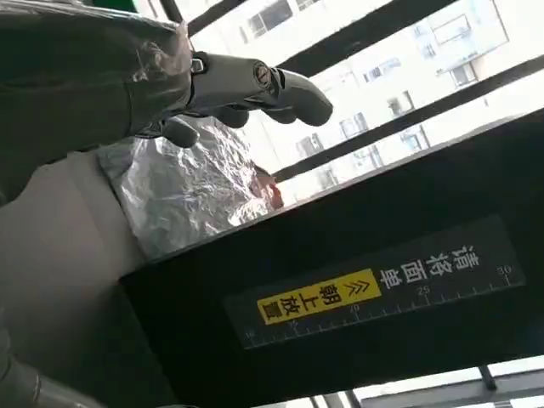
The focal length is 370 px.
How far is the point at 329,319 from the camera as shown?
28.1 centimetres

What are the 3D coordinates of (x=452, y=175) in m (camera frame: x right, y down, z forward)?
(0.113, -0.018, 0.244)

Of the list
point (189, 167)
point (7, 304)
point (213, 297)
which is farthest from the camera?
point (189, 167)

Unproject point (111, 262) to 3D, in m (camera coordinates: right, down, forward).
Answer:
(-0.147, 0.054, 0.326)

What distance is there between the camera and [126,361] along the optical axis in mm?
296

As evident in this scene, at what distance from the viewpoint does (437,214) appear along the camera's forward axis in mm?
250

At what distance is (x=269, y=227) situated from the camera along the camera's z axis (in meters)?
0.282

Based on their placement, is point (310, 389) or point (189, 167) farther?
point (189, 167)

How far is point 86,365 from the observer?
0.259m

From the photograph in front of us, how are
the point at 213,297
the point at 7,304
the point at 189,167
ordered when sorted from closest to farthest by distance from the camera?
the point at 7,304 → the point at 213,297 → the point at 189,167

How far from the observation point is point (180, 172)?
0.435 m

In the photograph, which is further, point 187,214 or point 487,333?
point 187,214

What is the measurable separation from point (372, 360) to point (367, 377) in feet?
0.049

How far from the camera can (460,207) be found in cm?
24.6

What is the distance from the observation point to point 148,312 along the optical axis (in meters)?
0.325

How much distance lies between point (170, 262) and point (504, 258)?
0.243 m

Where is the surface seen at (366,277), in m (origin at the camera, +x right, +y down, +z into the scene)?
(0.066, 0.052, 0.269)

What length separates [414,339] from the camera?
0.267 m

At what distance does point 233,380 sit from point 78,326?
0.136 metres

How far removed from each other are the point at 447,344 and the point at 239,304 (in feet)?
0.498

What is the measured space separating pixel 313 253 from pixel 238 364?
0.120 meters

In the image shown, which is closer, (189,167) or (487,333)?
(487,333)

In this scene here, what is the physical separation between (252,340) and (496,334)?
6.77 inches
